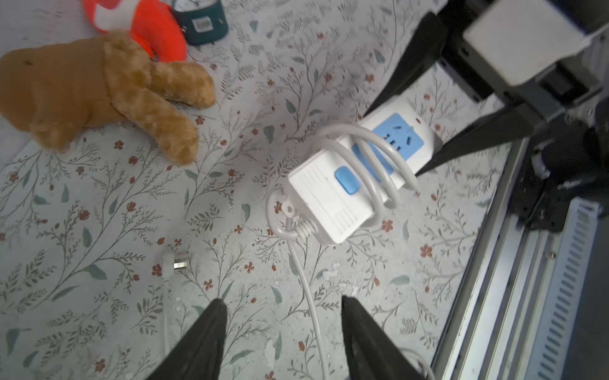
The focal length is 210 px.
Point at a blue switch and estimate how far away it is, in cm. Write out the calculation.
Position in the image: (347, 180)
Edge pixels: (338, 168), (356, 191)
Size in the image = sqrt((356 - 338)**2 + (191 - 168)**2) = 29 px
Real size ~ 2.1 cm
Distance = focal length * real size / size in the image = 210 * 2.1 / 29 = 15.2 cm
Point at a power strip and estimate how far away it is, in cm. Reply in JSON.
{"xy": [328, 197], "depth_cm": 15.4}
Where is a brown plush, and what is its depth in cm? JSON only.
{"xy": [85, 83], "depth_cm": 26.8}
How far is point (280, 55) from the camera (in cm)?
40.1
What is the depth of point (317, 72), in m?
0.391
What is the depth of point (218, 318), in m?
0.083
